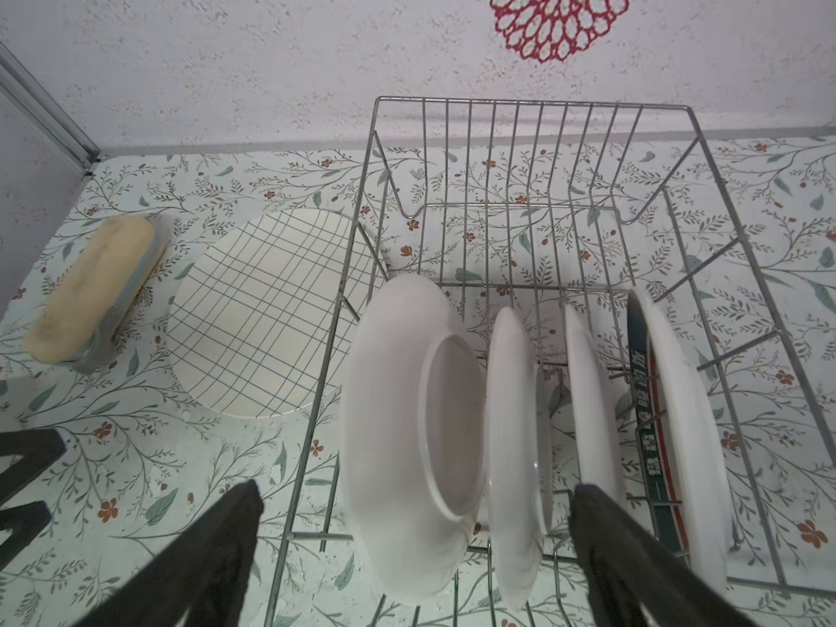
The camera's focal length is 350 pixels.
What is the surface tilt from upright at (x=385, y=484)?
47 deg.
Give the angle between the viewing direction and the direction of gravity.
28 deg.
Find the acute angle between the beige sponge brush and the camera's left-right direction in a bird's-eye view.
79 deg.
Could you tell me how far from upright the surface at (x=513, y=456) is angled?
47 deg.
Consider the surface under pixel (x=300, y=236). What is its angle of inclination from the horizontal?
4 deg.
